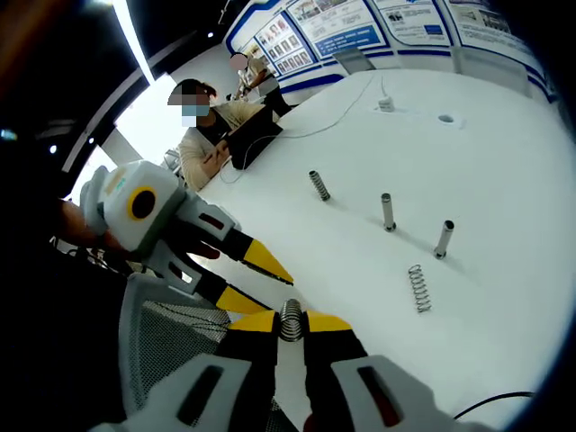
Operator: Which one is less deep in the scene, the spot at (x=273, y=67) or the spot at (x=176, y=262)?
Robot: The spot at (x=176, y=262)
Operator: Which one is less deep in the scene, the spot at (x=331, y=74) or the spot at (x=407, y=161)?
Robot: The spot at (x=407, y=161)
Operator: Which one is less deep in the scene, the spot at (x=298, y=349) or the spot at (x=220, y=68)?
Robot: The spot at (x=298, y=349)
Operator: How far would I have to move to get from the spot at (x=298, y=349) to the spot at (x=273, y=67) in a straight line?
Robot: ~401.8 centimetres
